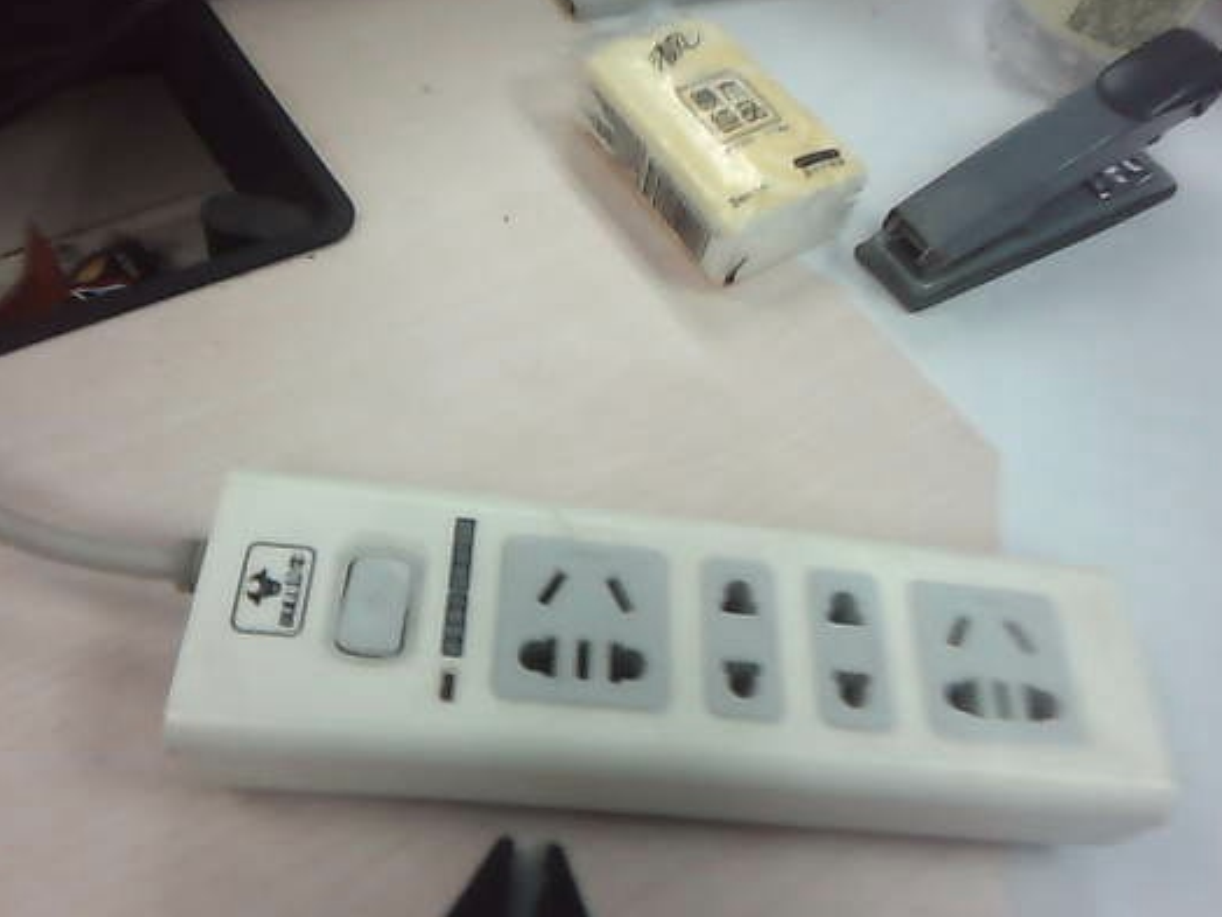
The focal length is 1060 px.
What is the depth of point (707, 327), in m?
0.303
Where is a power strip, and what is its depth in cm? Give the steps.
Position in the image: (390, 642)
Edge pixels: (189, 623), (1154, 720)
Size in pixels = √((1154 - 189)² + (720 - 623)²) = 970 px
Physical size ≈ 19.3 cm
Depth = focal length · physical size / size in pixels = 1060 · 19.3 / 970 = 21.1 cm
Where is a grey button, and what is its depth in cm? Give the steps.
Position in the image: (374, 596)
Edge pixels: (367, 656), (381, 559)
Size in pixels = √((381 - 367)² + (656 - 559)²) = 98 px
Physical size ≈ 1.9 cm
Depth = focal length · physical size / size in pixels = 1060 · 1.9 / 98 = 20.6 cm
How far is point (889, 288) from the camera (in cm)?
32.3
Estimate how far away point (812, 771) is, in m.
0.202
